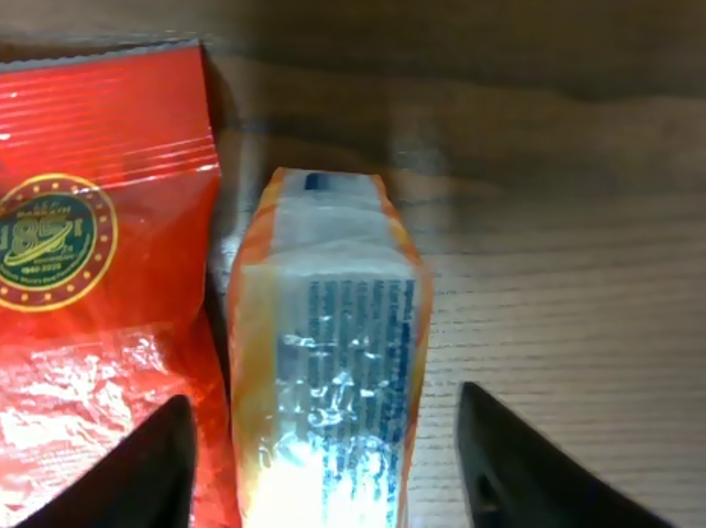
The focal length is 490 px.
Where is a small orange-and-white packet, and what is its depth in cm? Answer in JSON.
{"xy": [327, 363], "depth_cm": 6.9}
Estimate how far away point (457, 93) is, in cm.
10.5
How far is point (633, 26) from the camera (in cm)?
9.9
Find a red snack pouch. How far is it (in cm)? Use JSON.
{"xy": [2, 287], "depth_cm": 9.3}
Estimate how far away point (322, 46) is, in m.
0.102
